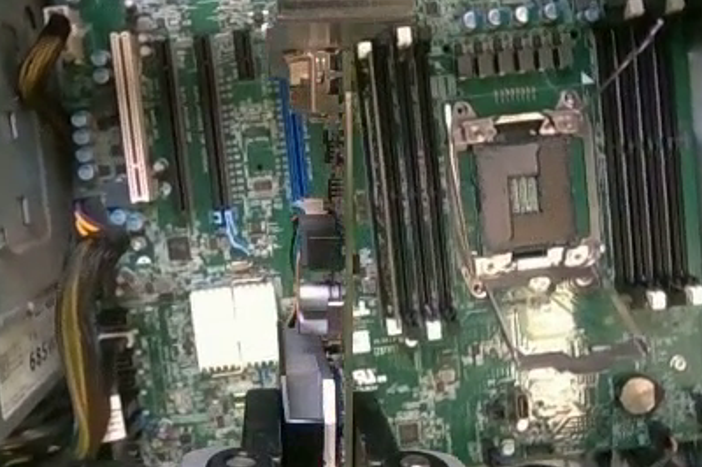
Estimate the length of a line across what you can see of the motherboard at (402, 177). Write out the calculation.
Physical size ~ 30.4 cm
Opposite edges: (108, 210), (692, 145)
Size in pixels = sqrt((692 - 108)**2 + (210 - 145)**2) = 588 px
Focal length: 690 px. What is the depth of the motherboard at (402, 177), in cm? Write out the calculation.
Depth = focal length * physical size / size in pixels = 690 * 30.4 / 588 = 35.7 cm
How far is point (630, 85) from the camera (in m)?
0.352
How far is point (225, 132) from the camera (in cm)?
35.9
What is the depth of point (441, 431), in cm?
36.7
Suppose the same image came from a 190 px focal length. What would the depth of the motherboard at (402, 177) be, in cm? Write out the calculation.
Depth = focal length * physical size / size in pixels = 190 * 30.4 / 588 = 9.8 cm
